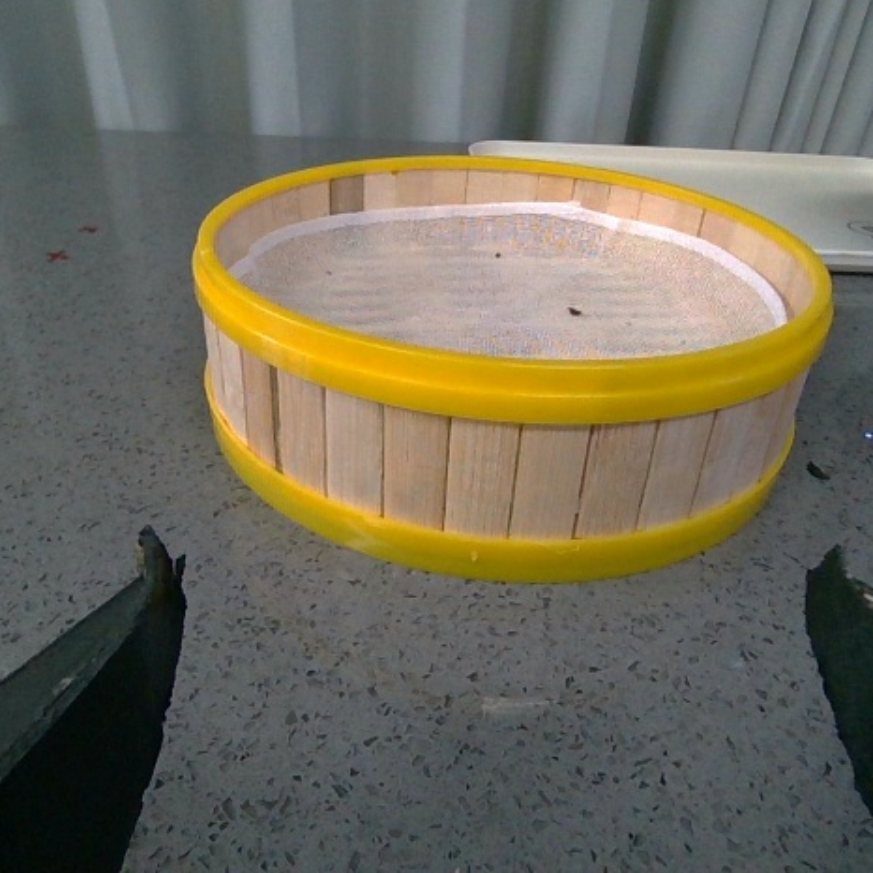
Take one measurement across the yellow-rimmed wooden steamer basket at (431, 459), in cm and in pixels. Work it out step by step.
Real size ≈ 17.7 cm
Edge pixels: (208, 348), (800, 390)
Size in the image = sqrt((800 - 208)^2 + (390 - 348)^2) = 593 px
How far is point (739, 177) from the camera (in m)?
0.65
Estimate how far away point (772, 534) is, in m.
0.23
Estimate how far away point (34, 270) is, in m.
0.39
